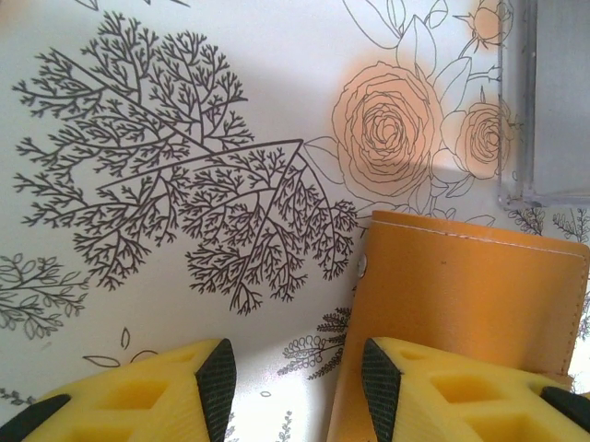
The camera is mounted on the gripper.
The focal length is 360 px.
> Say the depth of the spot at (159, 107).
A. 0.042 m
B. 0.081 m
B
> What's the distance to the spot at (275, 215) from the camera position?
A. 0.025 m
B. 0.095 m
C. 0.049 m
B
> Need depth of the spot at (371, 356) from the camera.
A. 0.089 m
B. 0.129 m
A
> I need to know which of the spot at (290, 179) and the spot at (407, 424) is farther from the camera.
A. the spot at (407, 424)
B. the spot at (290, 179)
B
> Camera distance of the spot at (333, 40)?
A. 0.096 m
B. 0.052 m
A
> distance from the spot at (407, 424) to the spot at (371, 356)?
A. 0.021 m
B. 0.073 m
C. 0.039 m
A
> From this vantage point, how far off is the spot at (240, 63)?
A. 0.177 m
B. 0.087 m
B
